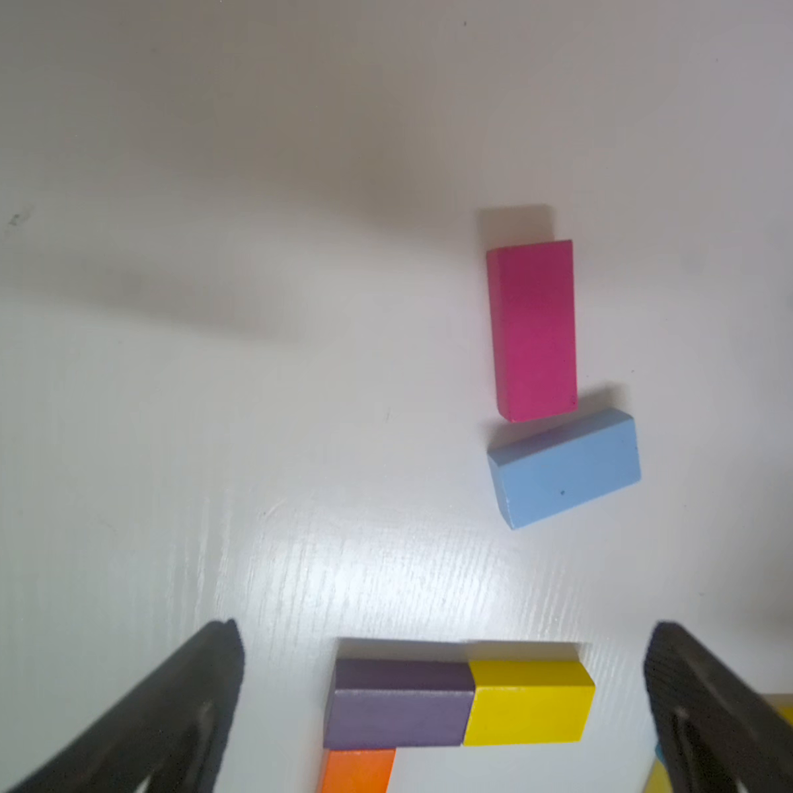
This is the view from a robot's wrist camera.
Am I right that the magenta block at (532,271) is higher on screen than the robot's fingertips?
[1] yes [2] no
[1] yes
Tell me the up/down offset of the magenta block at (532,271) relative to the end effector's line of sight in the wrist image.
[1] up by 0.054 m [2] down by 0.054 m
[1] up by 0.054 m
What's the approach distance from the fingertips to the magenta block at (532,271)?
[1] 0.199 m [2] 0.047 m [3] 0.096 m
[3] 0.096 m
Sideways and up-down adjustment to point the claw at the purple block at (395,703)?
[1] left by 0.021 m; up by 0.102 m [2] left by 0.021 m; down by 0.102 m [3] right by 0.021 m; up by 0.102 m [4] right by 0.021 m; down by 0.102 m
[2] left by 0.021 m; down by 0.102 m
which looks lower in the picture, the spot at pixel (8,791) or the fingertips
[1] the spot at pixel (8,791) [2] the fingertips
[1] the spot at pixel (8,791)
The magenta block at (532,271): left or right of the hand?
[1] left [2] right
[2] right
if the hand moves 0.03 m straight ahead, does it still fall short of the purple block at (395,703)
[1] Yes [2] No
[1] Yes
